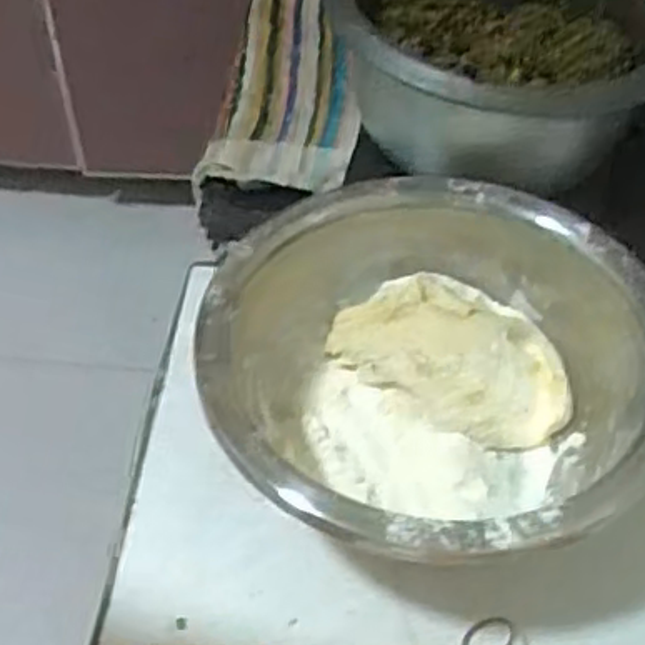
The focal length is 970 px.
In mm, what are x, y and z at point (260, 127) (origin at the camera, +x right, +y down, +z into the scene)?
(-48, -151, 755)

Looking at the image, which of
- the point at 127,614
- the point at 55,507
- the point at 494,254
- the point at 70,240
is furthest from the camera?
the point at 70,240

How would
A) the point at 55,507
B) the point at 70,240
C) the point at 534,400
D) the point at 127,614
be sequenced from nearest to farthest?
the point at 127,614 < the point at 534,400 < the point at 55,507 < the point at 70,240

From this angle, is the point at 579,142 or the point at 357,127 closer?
the point at 579,142

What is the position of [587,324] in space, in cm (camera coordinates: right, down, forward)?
(17.2, 0.1, 62.8)

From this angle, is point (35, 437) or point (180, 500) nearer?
point (180, 500)

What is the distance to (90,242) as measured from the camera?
5.595 feet

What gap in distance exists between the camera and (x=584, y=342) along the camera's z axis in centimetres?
63.3

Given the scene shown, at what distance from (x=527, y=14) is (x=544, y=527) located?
0.429 meters

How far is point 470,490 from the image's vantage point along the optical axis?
23.41 inches

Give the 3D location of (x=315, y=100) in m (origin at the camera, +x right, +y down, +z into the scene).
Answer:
(-0.005, -0.174, 0.767)

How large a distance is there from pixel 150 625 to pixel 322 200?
0.280 metres

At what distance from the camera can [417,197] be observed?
2.118ft

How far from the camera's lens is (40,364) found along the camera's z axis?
1.634 meters

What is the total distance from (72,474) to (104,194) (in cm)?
55.0

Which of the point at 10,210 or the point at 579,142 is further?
the point at 10,210

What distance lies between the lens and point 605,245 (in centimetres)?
60.2

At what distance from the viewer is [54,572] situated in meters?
1.458

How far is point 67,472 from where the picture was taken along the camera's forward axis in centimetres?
156.3

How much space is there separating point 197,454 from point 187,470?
0.055ft

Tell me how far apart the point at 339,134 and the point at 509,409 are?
26.9cm

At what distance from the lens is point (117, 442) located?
1.569 meters

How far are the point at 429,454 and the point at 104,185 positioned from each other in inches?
52.27
